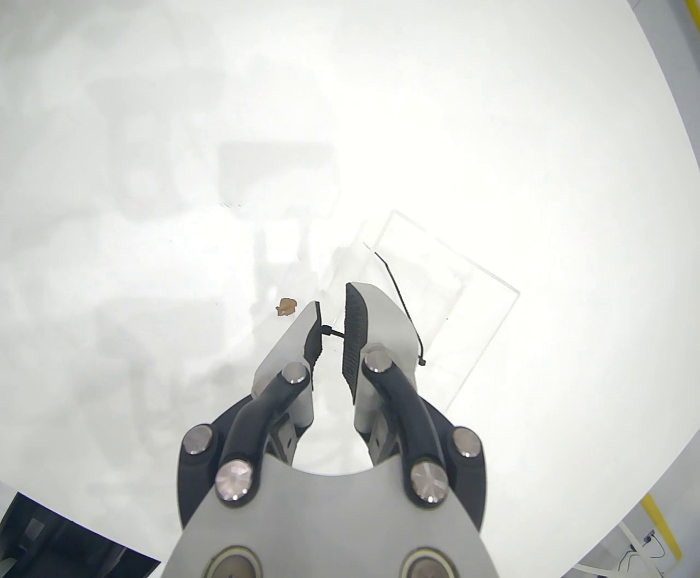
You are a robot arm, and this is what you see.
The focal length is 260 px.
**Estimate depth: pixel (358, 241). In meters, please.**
0.18 meters

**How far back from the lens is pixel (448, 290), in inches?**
8 inches

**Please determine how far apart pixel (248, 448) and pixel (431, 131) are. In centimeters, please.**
19 centimeters

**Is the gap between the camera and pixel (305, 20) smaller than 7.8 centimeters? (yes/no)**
No

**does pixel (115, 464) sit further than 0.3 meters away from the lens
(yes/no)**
No

